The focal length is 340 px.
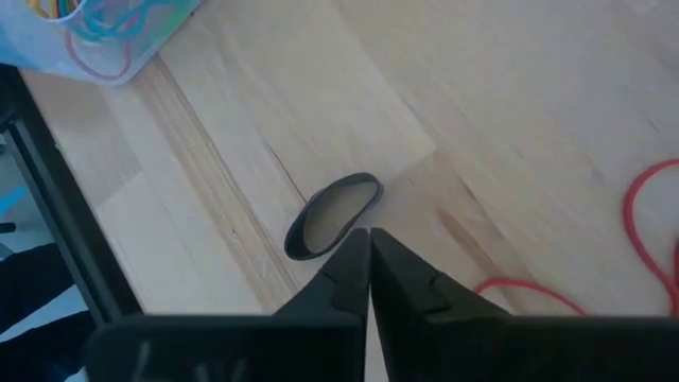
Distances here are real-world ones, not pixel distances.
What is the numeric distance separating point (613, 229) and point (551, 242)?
2.3 centimetres

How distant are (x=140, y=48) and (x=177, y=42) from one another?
20 mm

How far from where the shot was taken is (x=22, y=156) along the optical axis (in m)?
0.217

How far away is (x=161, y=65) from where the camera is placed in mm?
196

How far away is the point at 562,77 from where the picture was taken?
14.3 centimetres

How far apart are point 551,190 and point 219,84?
0.169m

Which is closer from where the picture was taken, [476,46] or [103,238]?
[476,46]

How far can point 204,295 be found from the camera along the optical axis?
185 millimetres

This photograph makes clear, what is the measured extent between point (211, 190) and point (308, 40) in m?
0.093

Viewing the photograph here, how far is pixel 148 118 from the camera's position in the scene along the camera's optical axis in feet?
0.648

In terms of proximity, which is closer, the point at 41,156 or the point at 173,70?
the point at 173,70

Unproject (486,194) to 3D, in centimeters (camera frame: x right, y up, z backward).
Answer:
(6.5, -0.2, -15.0)

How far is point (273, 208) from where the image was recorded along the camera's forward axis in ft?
0.577

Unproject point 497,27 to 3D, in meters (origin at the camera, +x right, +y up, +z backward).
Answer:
(0.070, 0.072, -0.150)

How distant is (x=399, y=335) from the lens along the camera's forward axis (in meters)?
0.079

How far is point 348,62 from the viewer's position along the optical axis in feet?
0.548

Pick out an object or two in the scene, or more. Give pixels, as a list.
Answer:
- black band (334,215)

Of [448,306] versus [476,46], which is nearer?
[448,306]
